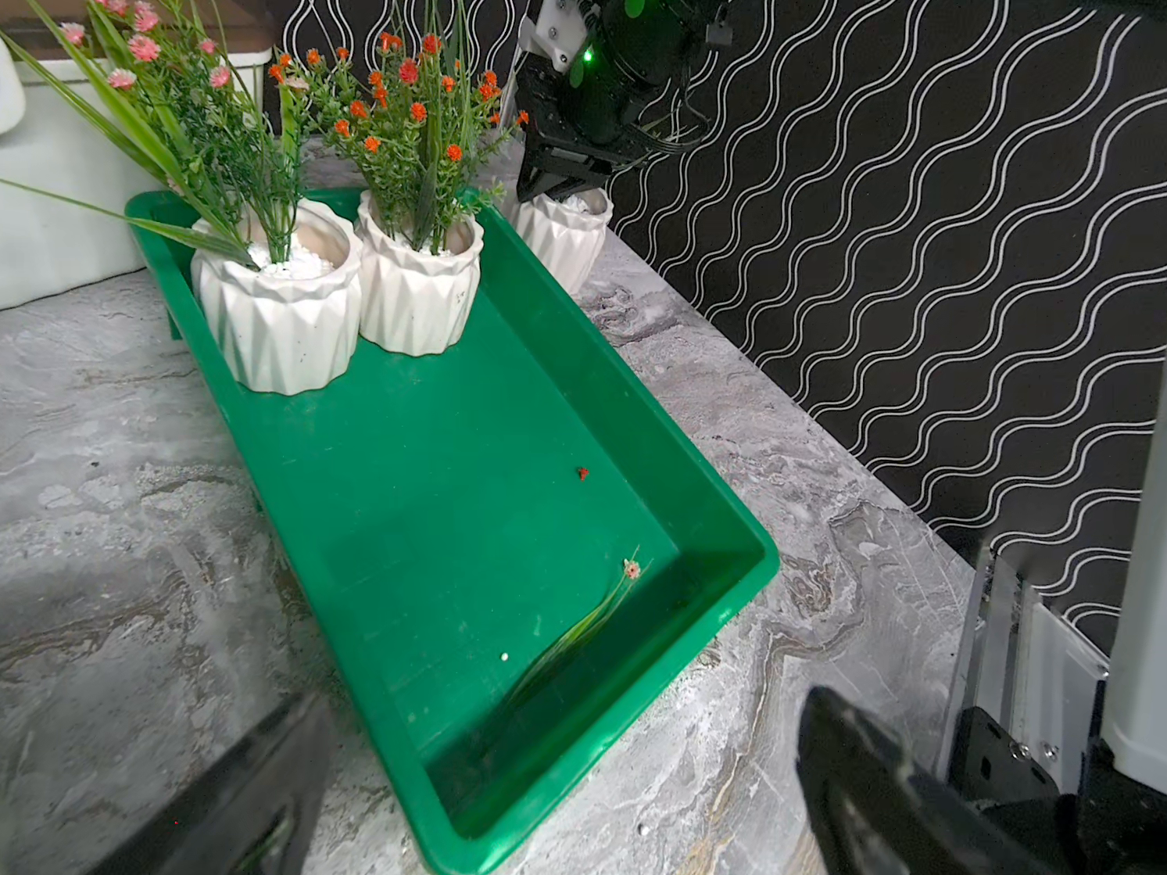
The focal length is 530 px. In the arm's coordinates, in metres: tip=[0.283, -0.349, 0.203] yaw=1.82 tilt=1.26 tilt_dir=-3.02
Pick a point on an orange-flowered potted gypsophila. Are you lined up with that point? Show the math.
Orange-flowered potted gypsophila: at (414, 123)
Spot straight below the gripper: (426, 842)
Gap right in the picture: about -0.080 m
Gap up in the picture: about 0.282 m
Picture right, in the arm's axes = (cos(yaw), sin(yaw)) = (cos(1.82), sin(1.82)) = (-0.247, 0.969)
Picture up, in the arm's axes = (-sin(yaw), cos(yaw)) = (-0.969, -0.247)
Move = gap right * picture right + gap up * picture up = -0.080 * (-0.247, 0.969) + 0.282 * (-0.969, -0.247) = (-0.253, -0.147) m
Goal = tip + move = (0.283, -0.349) + (-0.253, -0.147) = (0.030, -0.496) m
Length of the move = sqrt((-0.253)^2 + (-0.147)^2) = 0.293 m
Lined up (within 0.02 m)? 0.293 >= 0.02, so no
